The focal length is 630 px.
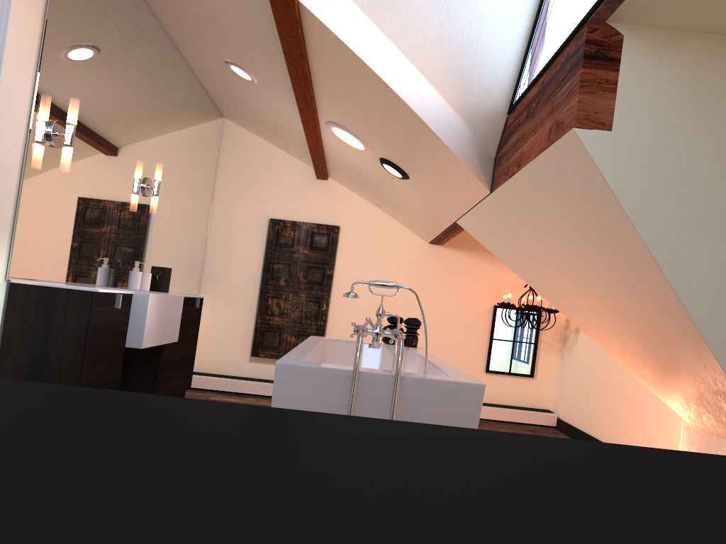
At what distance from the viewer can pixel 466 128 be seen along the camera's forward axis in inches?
123

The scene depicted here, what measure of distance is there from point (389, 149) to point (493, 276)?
243 cm

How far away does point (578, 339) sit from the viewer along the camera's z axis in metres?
5.40

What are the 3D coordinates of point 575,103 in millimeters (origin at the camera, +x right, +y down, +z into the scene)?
(705, -643, 2087)

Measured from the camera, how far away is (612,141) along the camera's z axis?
6.75ft

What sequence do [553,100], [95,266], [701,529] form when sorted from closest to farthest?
1. [701,529]
2. [553,100]
3. [95,266]

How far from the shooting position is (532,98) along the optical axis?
2.69m

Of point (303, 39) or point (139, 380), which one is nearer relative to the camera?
point (303, 39)

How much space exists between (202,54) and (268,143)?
5.70 ft

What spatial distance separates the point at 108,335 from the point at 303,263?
310 cm

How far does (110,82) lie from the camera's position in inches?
130

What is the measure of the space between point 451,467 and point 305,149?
4929 millimetres

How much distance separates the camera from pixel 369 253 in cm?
583

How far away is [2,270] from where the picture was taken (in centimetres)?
253

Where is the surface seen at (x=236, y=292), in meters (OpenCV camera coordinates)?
(-1.17, -0.04, 5.80)

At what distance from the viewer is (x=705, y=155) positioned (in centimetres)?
206

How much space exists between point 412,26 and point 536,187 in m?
0.91

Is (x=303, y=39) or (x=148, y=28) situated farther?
(x=148, y=28)

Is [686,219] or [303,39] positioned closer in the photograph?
[686,219]

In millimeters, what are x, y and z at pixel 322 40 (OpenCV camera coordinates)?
(-180, -1134, 2769)

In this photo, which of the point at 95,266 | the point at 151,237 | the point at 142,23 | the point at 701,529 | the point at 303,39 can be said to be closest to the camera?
the point at 701,529

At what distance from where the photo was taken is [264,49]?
11.0 feet

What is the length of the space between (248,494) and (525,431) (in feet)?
17.1
